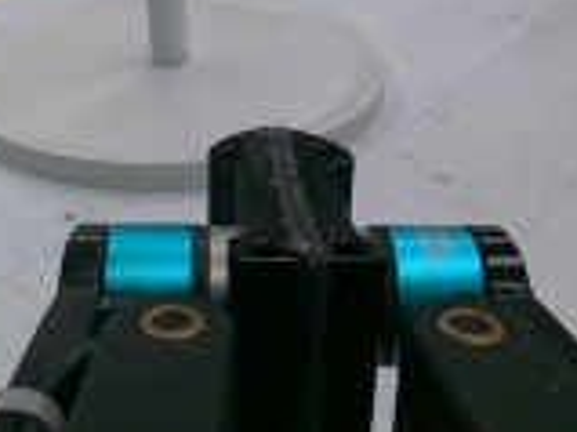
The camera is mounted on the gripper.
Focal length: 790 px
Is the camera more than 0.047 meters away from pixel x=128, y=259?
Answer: yep
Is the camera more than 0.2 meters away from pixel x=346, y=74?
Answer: yep
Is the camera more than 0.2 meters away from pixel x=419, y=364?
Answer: nope
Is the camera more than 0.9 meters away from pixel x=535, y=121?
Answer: nope
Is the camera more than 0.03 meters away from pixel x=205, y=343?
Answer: yep
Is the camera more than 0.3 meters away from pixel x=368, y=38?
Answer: yep
